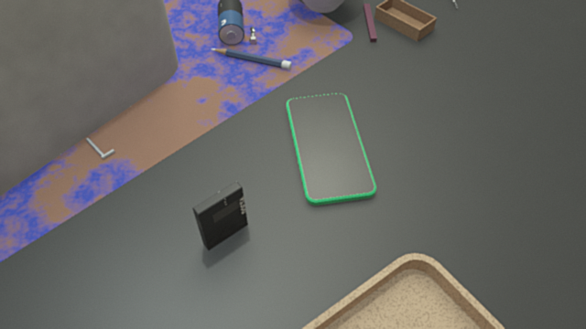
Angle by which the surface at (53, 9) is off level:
90 deg
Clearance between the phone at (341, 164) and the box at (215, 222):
6.2 centimetres
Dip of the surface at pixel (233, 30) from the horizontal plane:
86 deg
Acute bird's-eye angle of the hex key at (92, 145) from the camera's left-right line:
46 deg
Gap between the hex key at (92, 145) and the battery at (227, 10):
20.0 centimetres
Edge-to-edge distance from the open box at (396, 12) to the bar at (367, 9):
0.4 centimetres
